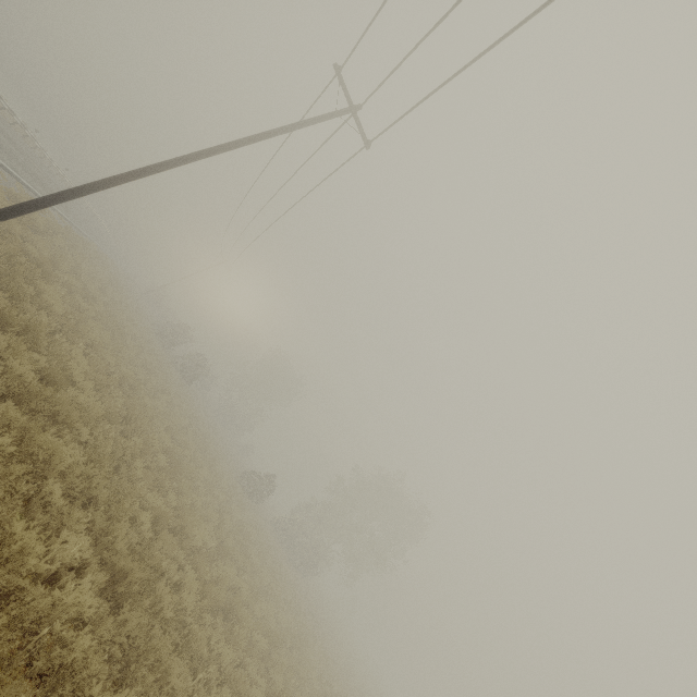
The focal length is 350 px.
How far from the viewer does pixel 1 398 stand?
6020 mm

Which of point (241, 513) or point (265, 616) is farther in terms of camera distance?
point (241, 513)

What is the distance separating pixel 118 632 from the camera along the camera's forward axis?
5.07 meters

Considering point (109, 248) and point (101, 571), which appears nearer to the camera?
point (101, 571)

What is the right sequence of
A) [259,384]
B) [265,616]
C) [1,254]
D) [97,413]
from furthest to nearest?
[259,384] → [265,616] → [1,254] → [97,413]

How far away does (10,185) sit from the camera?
591 inches

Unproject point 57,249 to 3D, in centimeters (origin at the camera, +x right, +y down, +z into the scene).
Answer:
(-1293, -437, 1547)

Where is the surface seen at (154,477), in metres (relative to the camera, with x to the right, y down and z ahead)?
(-5.50, 3.65, 9.87)

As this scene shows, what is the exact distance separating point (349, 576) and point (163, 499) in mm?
32555

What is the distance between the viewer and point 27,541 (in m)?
3.93

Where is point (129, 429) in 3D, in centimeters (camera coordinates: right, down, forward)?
(-664, 245, 1054)

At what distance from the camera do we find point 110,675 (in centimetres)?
477

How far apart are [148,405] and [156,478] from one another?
4.27 metres

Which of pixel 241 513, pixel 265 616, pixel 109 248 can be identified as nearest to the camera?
pixel 265 616

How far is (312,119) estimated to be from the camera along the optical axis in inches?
480

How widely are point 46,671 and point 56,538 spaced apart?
1.74m

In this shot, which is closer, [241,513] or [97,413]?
[97,413]

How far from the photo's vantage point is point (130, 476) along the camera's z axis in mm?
8914

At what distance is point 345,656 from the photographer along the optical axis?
27891 mm

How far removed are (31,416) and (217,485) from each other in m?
14.4

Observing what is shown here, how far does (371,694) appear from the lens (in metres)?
28.4

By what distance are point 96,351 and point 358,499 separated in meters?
33.4
